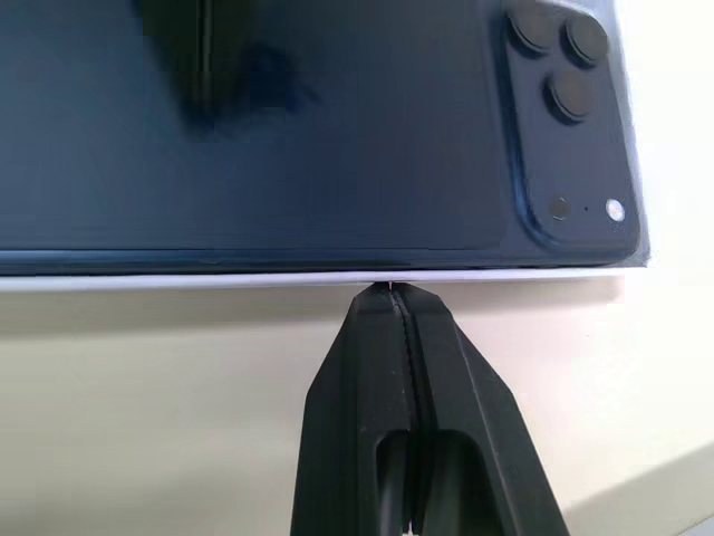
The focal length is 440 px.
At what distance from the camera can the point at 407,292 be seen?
8.9cm

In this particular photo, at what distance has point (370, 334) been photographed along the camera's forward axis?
73 mm

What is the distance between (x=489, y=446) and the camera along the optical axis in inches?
2.24

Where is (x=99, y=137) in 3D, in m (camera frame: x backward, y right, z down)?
(-0.081, -0.047, -0.024)

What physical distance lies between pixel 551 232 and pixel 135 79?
0.103 m

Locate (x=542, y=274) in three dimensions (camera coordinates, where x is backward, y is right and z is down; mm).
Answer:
(-117, 51, 2)

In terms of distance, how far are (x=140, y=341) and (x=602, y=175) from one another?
129mm

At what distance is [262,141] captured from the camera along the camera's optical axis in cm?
9.1

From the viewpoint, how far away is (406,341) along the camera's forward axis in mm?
74

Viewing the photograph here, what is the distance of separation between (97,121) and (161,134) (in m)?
0.011

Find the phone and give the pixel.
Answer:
(336, 123)

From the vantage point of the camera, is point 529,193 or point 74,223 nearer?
point 74,223

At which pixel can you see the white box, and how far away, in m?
[222,280], 0.086 m

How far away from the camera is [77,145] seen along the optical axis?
8.0 cm

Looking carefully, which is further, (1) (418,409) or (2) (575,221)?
(2) (575,221)

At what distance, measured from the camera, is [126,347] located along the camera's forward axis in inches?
3.64

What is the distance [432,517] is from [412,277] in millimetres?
49

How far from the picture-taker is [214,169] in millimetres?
87
